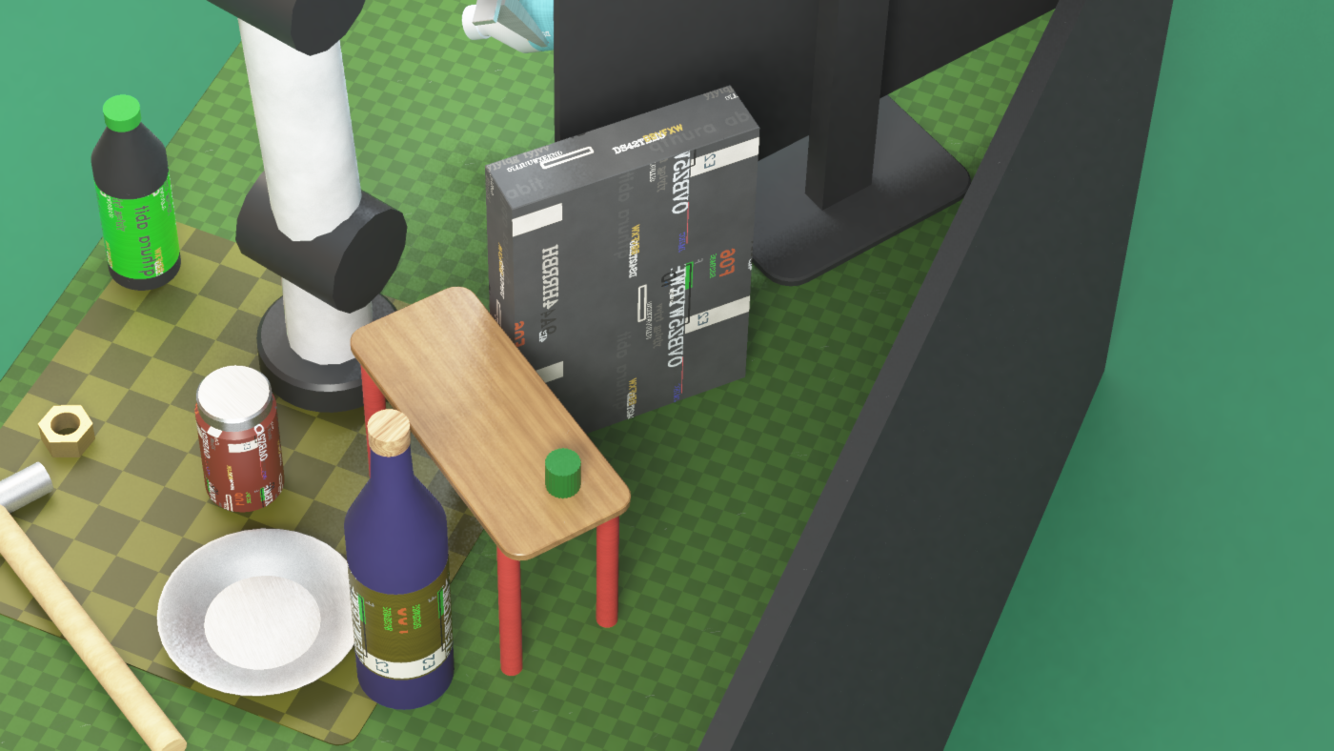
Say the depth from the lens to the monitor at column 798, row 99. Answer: ~9.3 ft.
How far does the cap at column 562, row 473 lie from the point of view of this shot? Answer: ~8.1 ft.
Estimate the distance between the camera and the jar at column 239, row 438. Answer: ~8.6 ft.
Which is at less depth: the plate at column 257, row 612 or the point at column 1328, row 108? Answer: The plate at column 257, row 612.
